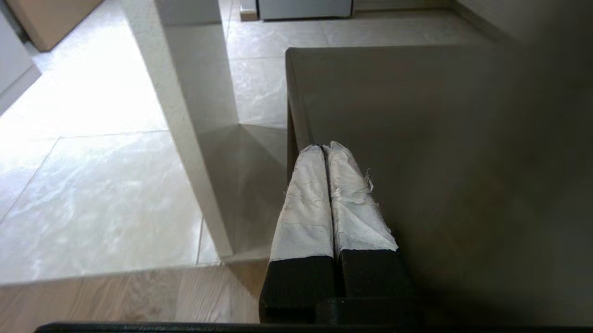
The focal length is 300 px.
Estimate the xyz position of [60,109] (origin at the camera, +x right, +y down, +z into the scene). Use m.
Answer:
(-1.085, -0.272, 1.332)

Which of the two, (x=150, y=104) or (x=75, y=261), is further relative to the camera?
(x=150, y=104)

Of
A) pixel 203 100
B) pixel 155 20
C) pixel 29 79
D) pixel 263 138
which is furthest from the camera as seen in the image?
pixel 29 79

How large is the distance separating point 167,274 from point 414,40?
190.5 cm

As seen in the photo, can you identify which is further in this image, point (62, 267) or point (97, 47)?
point (97, 47)

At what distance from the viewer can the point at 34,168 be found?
42.12 inches

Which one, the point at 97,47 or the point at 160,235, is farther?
the point at 97,47

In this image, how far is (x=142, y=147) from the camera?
116.3 centimetres

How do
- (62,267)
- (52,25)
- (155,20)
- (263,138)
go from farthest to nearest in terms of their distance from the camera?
(52,25), (263,138), (62,267), (155,20)

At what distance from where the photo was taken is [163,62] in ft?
1.418

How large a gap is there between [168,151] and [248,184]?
370 mm

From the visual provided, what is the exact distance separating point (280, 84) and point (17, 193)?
1120 mm

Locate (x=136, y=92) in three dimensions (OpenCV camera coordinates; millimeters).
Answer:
(-793, -373, 1438)

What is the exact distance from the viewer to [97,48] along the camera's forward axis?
5.827 feet

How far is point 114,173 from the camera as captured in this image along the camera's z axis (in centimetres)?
106.4

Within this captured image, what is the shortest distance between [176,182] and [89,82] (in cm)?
93.3

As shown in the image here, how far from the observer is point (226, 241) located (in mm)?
792

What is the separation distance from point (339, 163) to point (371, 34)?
6.894 ft

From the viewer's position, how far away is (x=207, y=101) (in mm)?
652

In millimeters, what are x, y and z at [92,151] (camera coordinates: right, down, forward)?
(-802, -72, 1143)

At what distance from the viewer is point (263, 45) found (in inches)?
72.02

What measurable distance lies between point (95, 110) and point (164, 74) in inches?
45.20

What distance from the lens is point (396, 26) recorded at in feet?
6.772
